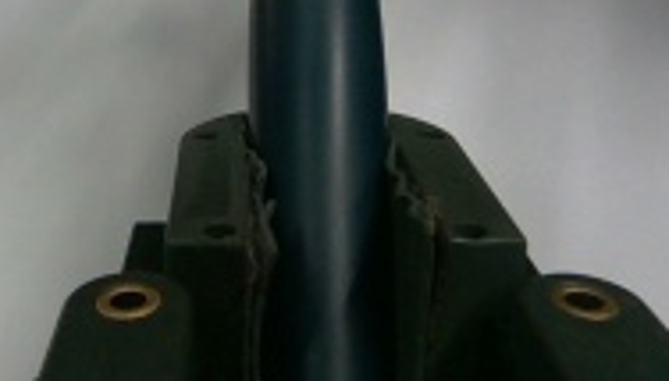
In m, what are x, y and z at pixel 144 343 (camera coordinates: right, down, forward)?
(-0.017, 0.013, 0.066)

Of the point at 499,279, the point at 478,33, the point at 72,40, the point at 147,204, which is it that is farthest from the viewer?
the point at 478,33

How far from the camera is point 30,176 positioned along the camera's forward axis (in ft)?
0.74

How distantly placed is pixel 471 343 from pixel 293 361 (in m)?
0.02

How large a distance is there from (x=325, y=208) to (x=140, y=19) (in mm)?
205

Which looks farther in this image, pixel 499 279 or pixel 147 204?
pixel 147 204

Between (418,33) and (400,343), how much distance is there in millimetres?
213

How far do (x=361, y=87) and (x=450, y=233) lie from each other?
2.8cm

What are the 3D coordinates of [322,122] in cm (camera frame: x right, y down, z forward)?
(-0.2, -0.9, 9.7)

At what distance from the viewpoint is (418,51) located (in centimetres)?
28.1

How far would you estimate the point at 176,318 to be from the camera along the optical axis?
0.07 metres

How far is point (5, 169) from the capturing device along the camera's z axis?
0.23 metres

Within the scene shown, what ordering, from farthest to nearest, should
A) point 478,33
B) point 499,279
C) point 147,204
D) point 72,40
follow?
1. point 478,33
2. point 72,40
3. point 147,204
4. point 499,279

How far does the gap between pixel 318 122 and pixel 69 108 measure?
6.79 inches

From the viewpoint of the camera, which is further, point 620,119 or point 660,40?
point 660,40

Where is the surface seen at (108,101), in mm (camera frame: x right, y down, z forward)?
(-75, -30, 249)

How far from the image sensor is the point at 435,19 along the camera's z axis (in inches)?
11.53

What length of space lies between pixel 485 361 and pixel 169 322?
0.03 m

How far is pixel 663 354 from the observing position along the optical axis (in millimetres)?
70

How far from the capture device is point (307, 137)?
0.317 ft

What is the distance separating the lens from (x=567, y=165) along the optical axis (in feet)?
0.84

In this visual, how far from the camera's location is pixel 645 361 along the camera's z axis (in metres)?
0.07

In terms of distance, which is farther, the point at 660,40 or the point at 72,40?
the point at 660,40
